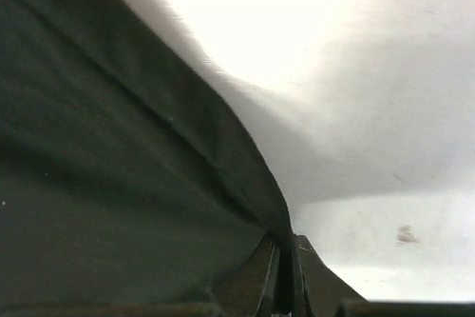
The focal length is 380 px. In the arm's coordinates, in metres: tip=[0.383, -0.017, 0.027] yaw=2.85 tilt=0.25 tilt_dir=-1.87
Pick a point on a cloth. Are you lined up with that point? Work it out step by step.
Cloth: pixel (104, 158)
Where the gripper would land: (285, 210)
Offset right in the picture ~ -0.075 m
Offset up in the picture ~ 0.023 m
Picture right, in the arm's axes = (cos(yaw), sin(yaw)) = (cos(2.85), sin(2.85)) = (-0.958, 0.287)
Picture up, in the arm's axes = (-sin(yaw), cos(yaw)) = (-0.287, -0.958)
Move = offset right * picture right + offset up * picture up = -0.075 * (-0.958, 0.287) + 0.023 * (-0.287, -0.958) = (0.065, -0.044) m
Target = tip + move = (0.383, -0.017) + (0.065, -0.044) = (0.448, -0.061) m
Distance to move = sqrt(0.065**2 + (-0.044)**2) = 0.078 m
Lined up (within 0.02 m)? 0.078 >= 0.02, so no
